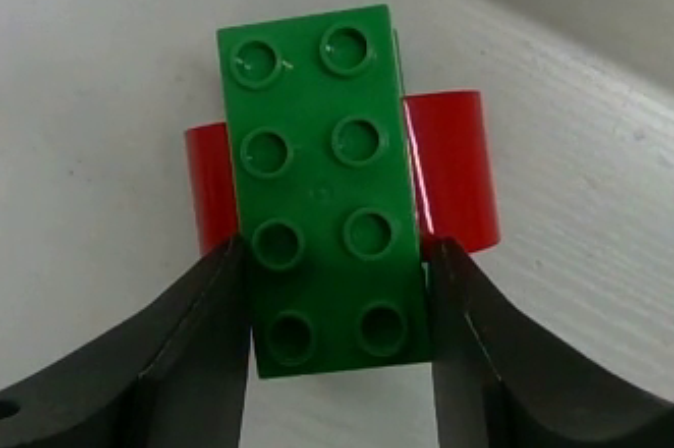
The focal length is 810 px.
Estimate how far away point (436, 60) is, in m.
0.183
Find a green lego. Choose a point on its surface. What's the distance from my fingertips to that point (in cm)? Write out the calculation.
Where the fingertips would meet: pixel (342, 256), depth ~ 14.9 cm
Green lego: pixel (310, 84), depth ~ 13.9 cm
Ahead = object depth - fingertip depth = 13.9 - 14.9 = -1.0 cm
Right of the fingertips ~ -0.5 cm
Down from the fingertips ~ -3.1 cm
Distance = sqrt(ahead**2 + right**2 + down**2) = sqrt((-1.0)**2 + (-0.5)**2 + (-3.1)**2) = 3.3 cm
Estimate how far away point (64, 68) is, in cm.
19.1
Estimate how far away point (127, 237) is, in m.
0.190
